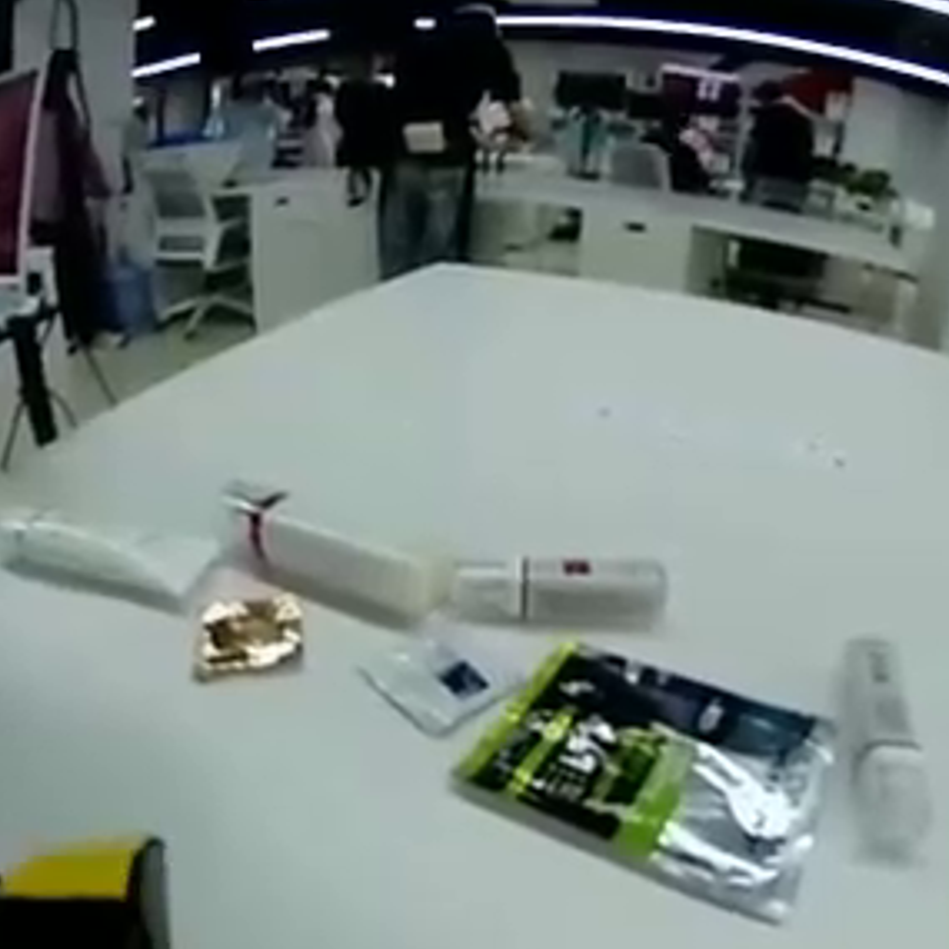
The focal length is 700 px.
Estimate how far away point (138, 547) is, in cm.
39.0
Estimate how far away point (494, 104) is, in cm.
202.3
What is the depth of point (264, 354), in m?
0.759
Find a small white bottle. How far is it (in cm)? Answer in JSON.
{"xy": [614, 594], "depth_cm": 39.3}
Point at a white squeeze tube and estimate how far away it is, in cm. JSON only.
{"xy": [341, 564], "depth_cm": 39.5}
